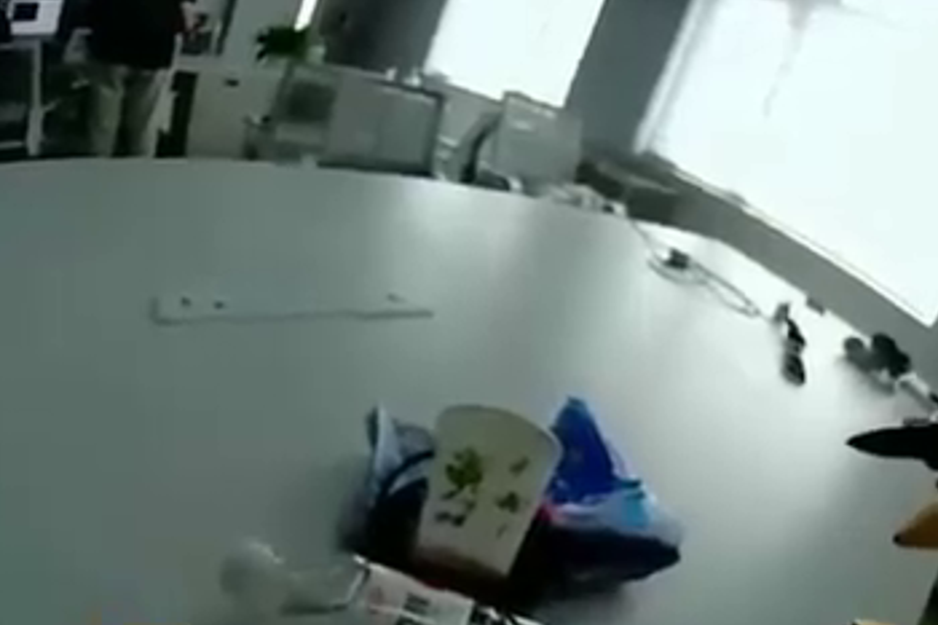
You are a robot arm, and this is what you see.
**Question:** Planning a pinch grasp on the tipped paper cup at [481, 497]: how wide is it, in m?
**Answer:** roughly 0.060m

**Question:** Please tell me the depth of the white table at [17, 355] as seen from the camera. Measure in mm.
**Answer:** roughly 326mm

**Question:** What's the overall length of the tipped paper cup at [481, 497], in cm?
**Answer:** roughly 9.1cm

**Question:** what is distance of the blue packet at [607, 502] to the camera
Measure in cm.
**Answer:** roughly 34.0cm

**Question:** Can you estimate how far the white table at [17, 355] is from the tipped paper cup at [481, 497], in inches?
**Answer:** roughly 15.1in

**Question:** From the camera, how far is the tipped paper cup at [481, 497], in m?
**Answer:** roughly 0.289m

